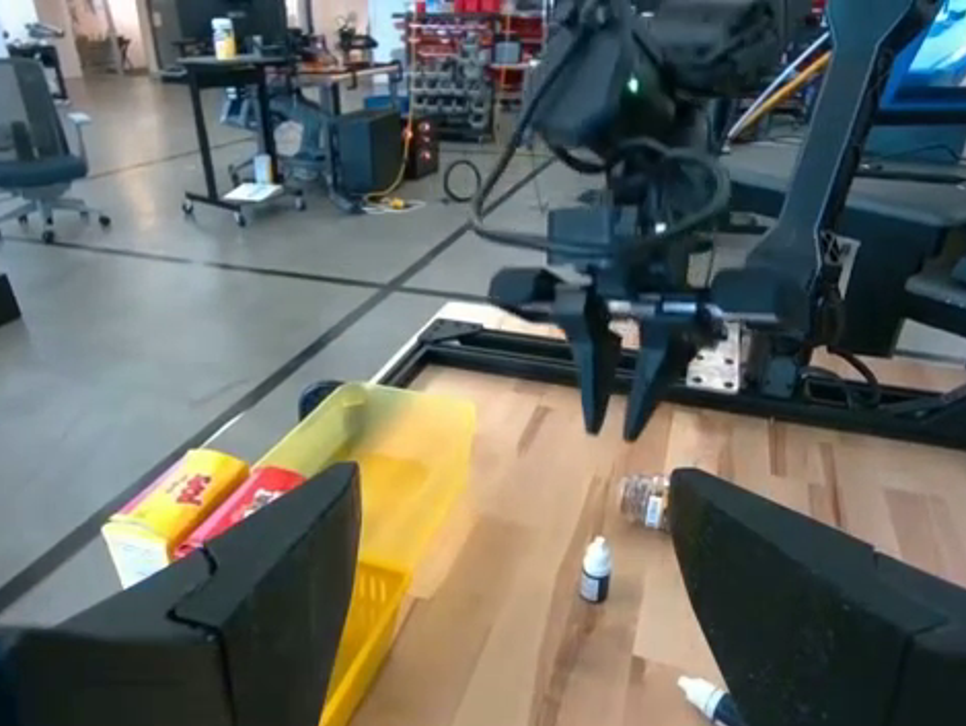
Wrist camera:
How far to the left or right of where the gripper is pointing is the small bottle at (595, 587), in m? Best guess: 0.081 meters right.
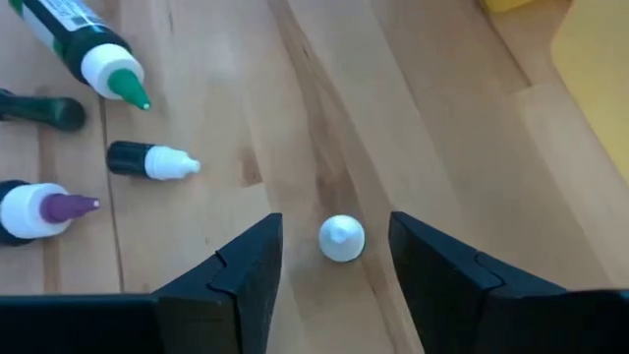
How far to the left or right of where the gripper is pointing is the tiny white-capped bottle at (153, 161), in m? Best guess: 0.091 meters left.
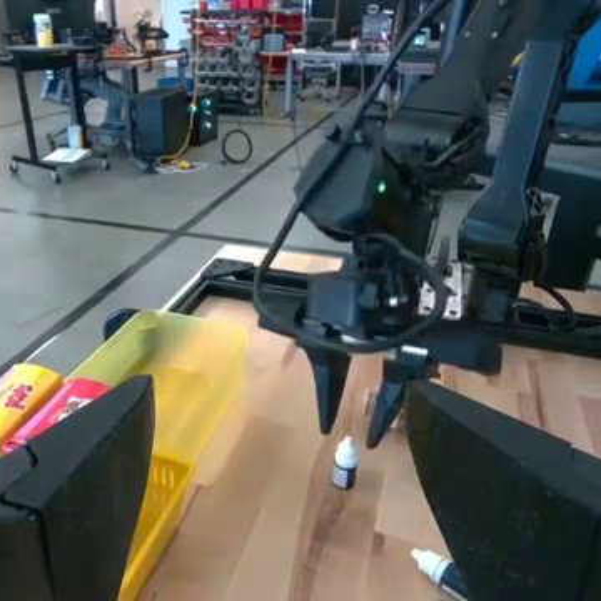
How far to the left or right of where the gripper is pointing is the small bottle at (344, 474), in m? Best guess: 0.081 meters right.
